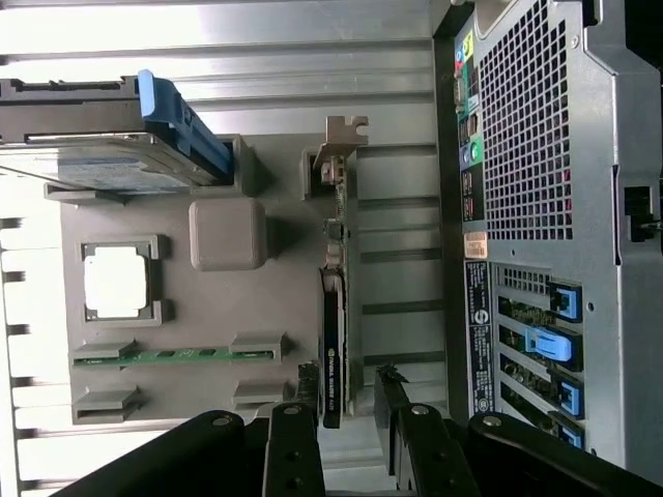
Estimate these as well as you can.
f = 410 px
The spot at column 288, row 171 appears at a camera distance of 30.2 cm.
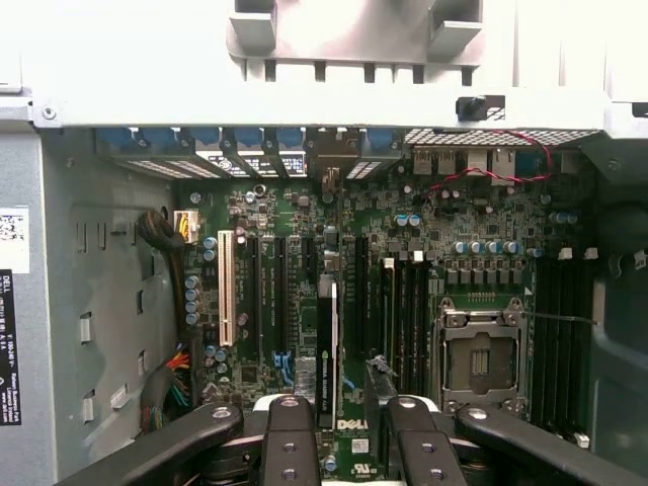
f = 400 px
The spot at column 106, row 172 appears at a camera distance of 20.6 cm.
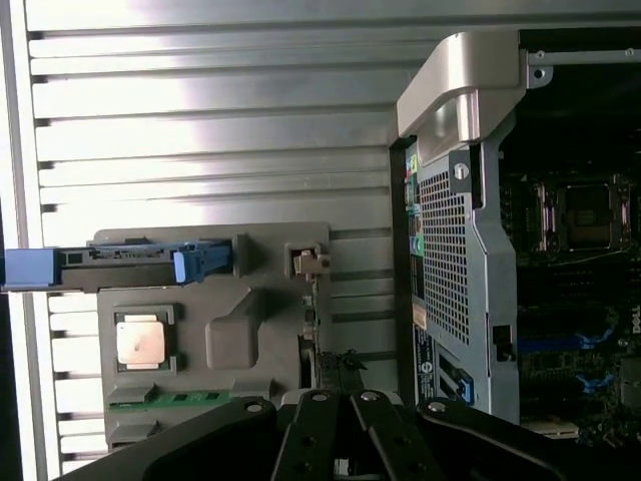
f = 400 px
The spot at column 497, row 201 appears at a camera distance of 22.5 cm.
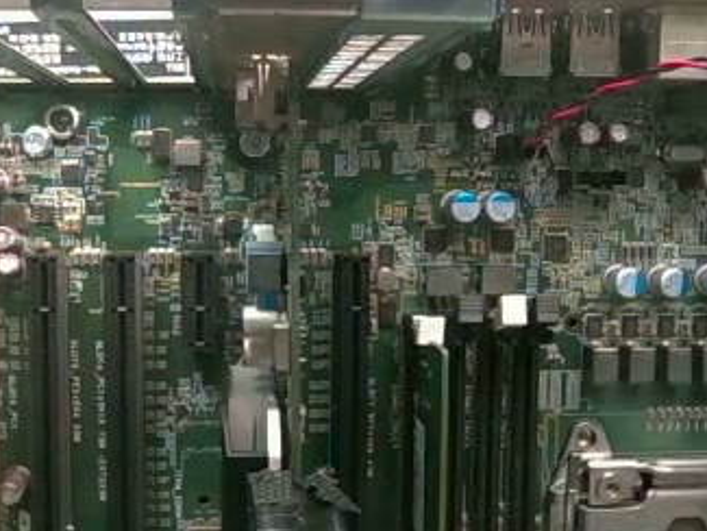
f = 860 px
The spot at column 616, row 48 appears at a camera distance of 22.6 cm.
